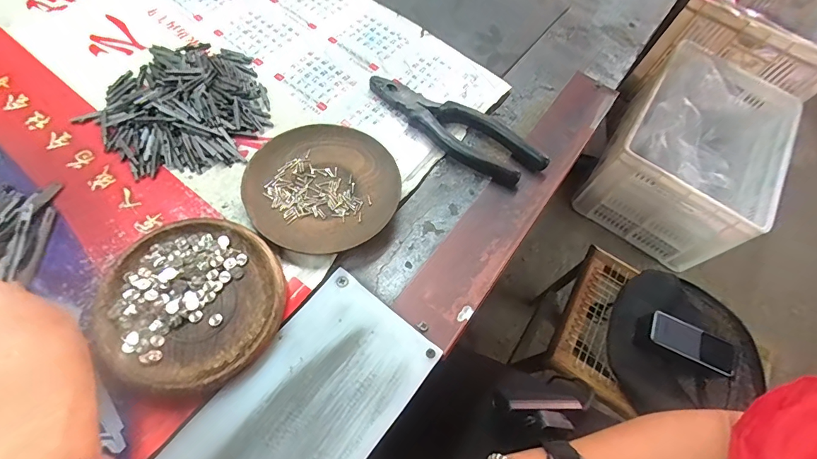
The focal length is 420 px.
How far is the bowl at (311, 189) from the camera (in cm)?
32.6
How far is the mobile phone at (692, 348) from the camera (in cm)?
63.9
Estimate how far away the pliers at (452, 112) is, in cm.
37.0
